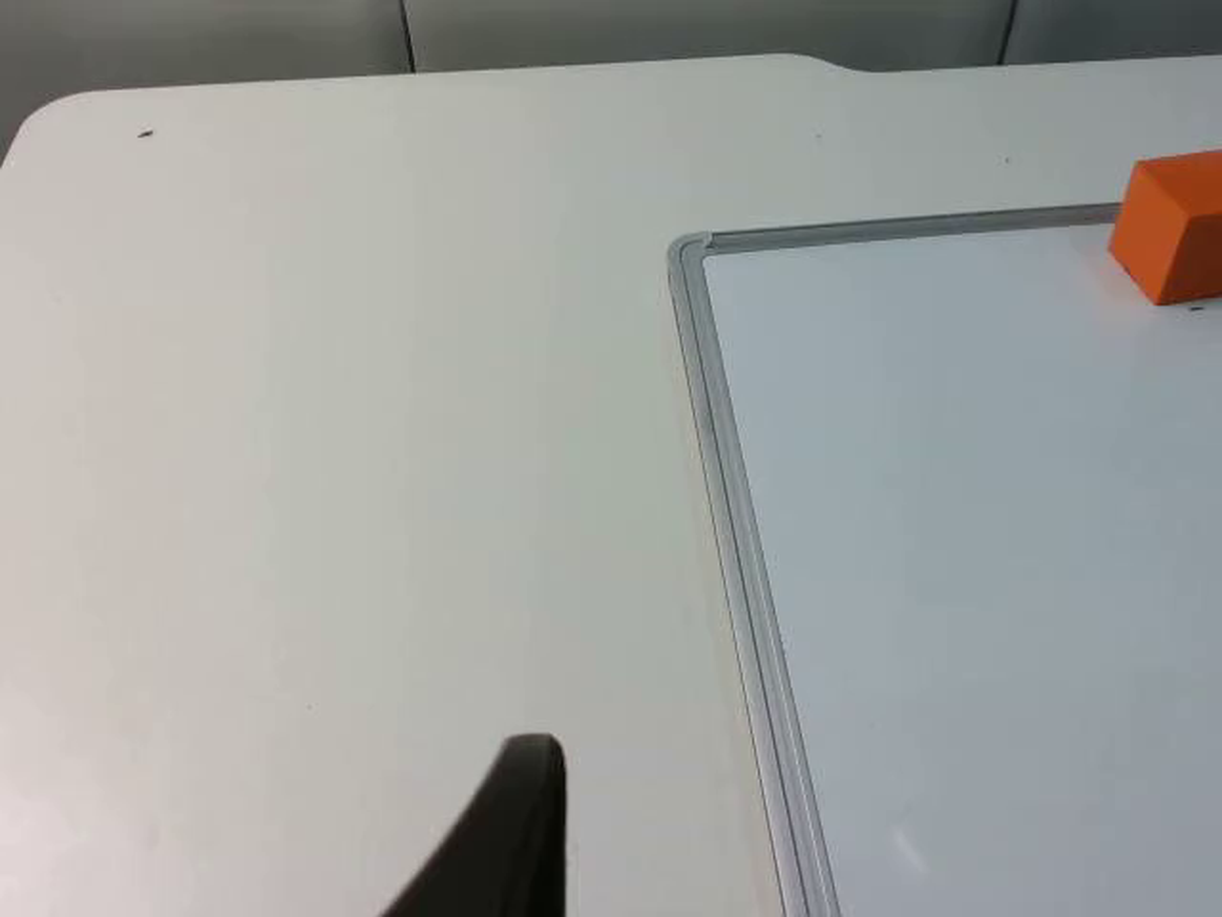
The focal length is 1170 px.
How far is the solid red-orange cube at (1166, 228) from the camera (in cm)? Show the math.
True size ≈ 6.6 cm
Edges: (1166, 159), (1166, 302)
Size in pixels = 302 - 159 = 143 px
Depth = focal length · true size / size in pixels = 1170 · 6.6 / 143 = 54.0 cm
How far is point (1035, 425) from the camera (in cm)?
51.5
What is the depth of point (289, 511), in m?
0.500
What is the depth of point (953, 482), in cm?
49.4
